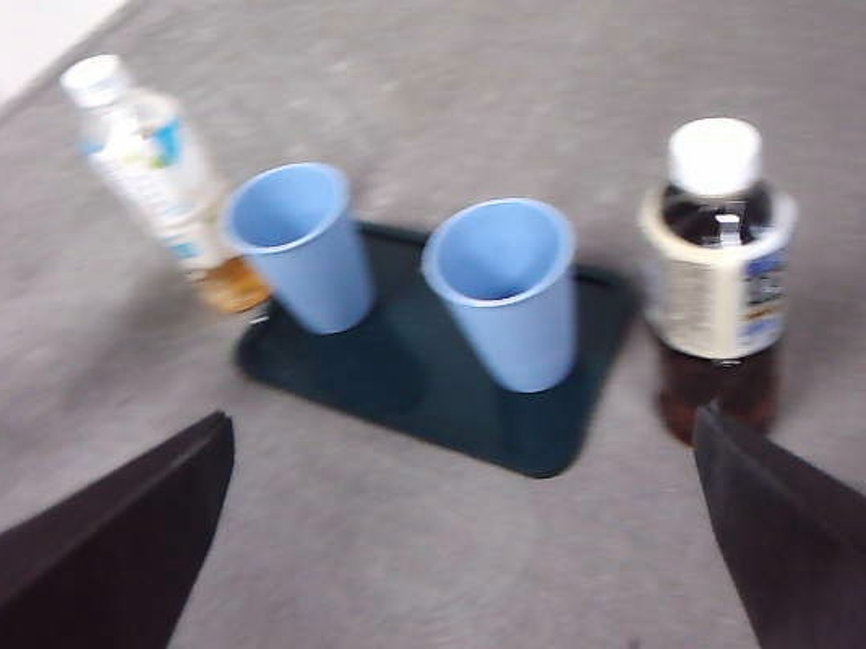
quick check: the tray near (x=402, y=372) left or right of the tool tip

Pretty sure it's left.

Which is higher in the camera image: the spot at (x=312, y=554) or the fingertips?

The fingertips are higher in the camera image.

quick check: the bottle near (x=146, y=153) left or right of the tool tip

Pretty sure it's left.

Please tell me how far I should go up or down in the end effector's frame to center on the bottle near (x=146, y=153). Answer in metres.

Go 0.038 metres down.

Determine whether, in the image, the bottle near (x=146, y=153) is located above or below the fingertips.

In the image, the bottle near (x=146, y=153) is above the fingertips.

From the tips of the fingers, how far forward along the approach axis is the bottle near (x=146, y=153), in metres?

The bottle near (x=146, y=153): 0.369 metres.

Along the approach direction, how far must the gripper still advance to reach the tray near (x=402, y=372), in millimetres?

That'd be 337 millimetres.

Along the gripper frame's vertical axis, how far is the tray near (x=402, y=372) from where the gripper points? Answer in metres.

You'd move 0.184 metres down.

